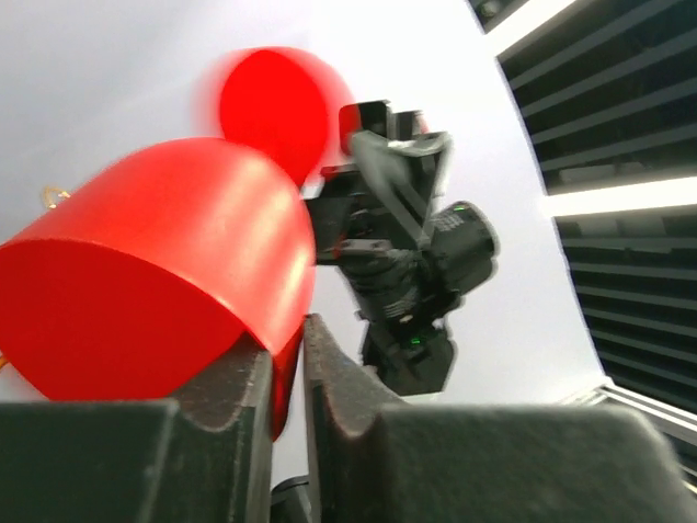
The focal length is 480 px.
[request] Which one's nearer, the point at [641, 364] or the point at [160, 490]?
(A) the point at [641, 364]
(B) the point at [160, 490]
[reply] (B)
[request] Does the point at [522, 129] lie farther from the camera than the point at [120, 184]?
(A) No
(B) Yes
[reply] (B)
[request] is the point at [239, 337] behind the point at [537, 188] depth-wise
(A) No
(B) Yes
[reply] (A)
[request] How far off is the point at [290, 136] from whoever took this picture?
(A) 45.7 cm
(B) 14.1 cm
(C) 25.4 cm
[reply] (C)
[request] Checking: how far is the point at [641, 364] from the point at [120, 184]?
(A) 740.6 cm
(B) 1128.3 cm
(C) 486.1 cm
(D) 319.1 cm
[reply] (D)
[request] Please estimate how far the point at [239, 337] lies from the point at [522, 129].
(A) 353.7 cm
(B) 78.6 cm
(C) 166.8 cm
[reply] (B)
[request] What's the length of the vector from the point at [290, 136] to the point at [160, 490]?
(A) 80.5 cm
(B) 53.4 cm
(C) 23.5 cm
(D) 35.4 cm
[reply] (C)
